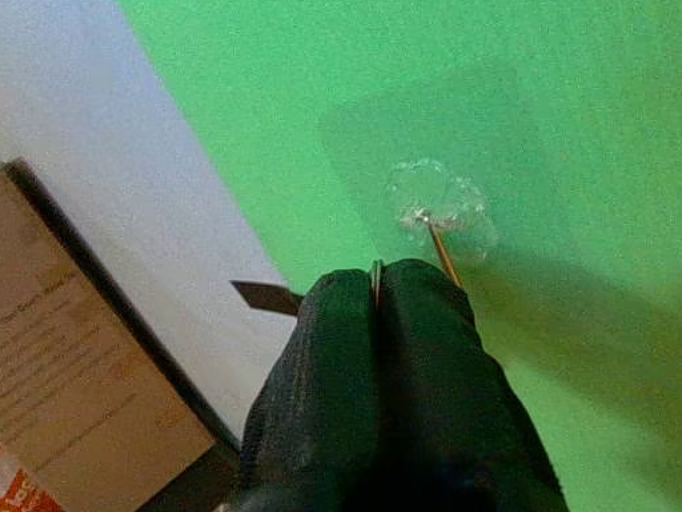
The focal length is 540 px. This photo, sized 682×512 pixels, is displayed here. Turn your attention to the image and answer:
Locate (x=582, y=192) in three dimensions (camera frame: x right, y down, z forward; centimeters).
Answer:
(3.8, -1.0, 8.6)

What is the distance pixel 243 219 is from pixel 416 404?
15.0 centimetres

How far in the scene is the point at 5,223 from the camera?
1.690 feet

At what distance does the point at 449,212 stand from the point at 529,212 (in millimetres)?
18

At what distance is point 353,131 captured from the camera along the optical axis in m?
0.12

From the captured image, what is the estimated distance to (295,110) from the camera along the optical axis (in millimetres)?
128

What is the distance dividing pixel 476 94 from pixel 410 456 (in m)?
0.06

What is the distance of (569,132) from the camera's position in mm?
81

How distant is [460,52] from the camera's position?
8.6 centimetres

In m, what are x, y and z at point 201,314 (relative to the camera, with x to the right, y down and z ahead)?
(-0.097, 0.040, 0.367)

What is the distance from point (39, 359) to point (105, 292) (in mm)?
94

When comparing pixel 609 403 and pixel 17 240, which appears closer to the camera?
pixel 609 403

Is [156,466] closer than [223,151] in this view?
No

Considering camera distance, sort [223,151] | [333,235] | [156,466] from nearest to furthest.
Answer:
[333,235] < [223,151] < [156,466]

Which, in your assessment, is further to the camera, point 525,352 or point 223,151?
point 223,151

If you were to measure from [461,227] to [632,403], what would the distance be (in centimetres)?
4.7

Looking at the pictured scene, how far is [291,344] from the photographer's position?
0.08 m

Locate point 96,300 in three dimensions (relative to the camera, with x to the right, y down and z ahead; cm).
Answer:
(-25.9, 4.7, 55.5)

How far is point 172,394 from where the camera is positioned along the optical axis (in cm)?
60.0

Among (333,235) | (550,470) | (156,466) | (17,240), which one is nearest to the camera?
(550,470)

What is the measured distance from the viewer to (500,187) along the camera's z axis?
0.318ft

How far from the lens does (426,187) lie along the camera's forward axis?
0.363 feet

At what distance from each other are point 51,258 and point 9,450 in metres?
0.20
